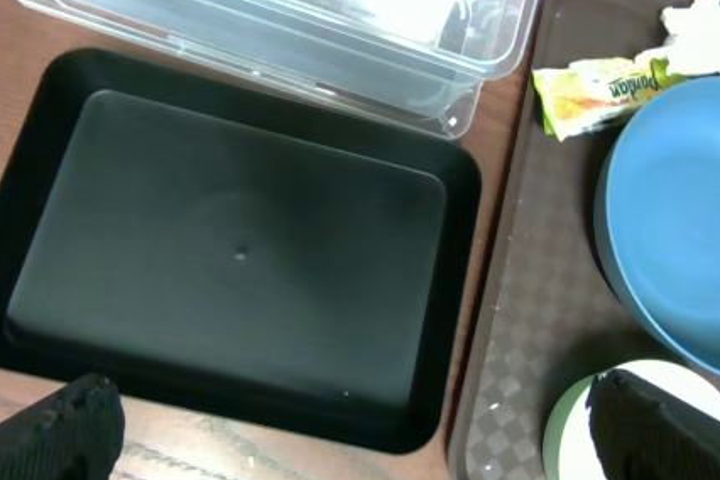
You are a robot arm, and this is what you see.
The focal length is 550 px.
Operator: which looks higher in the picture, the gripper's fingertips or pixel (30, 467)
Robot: the gripper's fingertips
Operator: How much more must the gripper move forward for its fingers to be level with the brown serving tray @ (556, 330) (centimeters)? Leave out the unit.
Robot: 22.0
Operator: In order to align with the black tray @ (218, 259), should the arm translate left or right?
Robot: left
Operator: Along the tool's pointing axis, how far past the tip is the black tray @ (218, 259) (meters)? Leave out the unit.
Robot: 0.223
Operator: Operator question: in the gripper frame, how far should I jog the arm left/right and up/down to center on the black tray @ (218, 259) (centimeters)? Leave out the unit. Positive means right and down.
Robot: (-8.4, 10.8)
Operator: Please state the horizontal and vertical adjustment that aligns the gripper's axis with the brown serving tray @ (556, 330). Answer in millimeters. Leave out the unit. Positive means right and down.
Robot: (135, 161)
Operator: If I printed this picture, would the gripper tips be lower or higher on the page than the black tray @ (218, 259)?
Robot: lower
